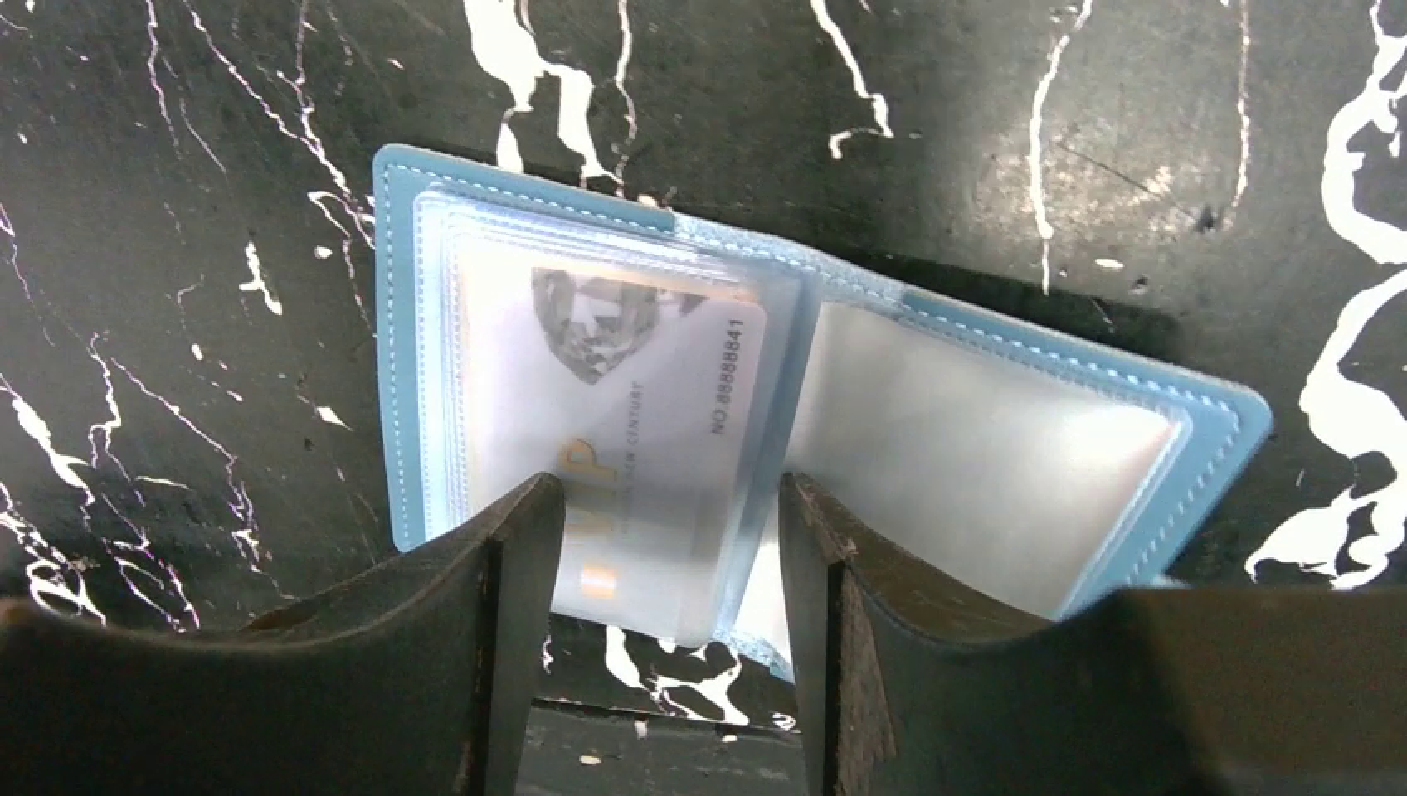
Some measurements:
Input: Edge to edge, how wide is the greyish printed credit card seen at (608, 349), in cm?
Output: Approx. 5.9 cm.
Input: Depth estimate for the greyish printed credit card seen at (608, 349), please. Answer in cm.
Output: Approx. 13.3 cm.
